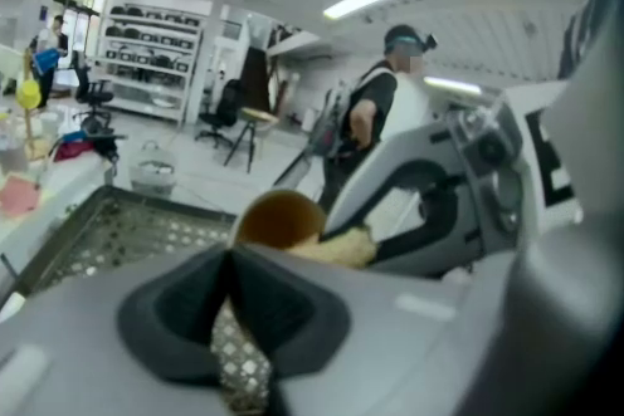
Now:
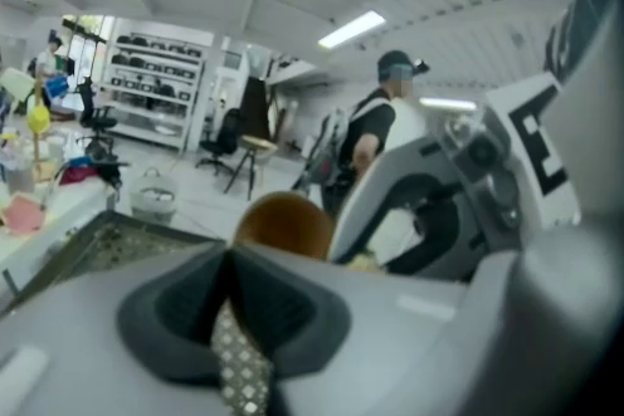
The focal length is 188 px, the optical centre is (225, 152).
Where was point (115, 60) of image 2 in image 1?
[109, 33]
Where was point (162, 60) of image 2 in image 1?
[159, 31]
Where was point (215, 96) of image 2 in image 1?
[214, 67]
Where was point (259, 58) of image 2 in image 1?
[260, 28]
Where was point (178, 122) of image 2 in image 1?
[176, 94]
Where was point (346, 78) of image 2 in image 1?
[351, 51]
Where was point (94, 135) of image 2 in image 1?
[91, 110]
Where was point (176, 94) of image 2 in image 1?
[174, 65]
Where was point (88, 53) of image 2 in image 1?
[81, 27]
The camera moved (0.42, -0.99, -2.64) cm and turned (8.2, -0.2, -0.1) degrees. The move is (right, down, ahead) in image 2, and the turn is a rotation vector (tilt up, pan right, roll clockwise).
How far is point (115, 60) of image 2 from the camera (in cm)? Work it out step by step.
Match in image 1: (109, 33)
Lens distortion: too large to triangulate
Estimated depth: about 328.4 cm
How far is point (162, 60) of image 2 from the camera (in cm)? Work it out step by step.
Match in image 1: (159, 31)
Lens distortion: too large to triangulate
Estimated depth: about 338.3 cm
